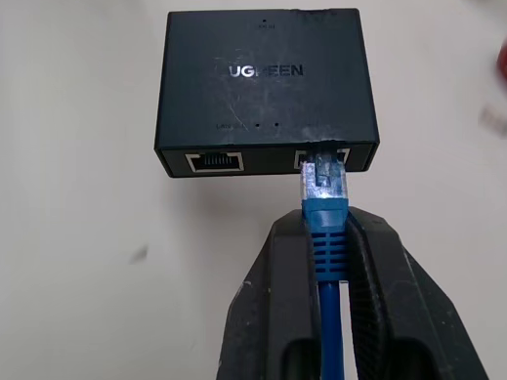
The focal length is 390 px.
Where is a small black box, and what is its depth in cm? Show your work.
Pixel: (265, 88)
Endpoints: (161, 95), (371, 89)
Apparent span = √((371 − 161)² + (95 − 89)²) = 210 px
Physical span ≈ 5.5 cm
Distance from the camera = focal length × physical span ÷ apparent span = 390 × 5.5 ÷ 210 = 10.2 cm
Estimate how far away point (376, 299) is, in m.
0.065
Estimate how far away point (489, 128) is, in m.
0.255
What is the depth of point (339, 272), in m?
0.089
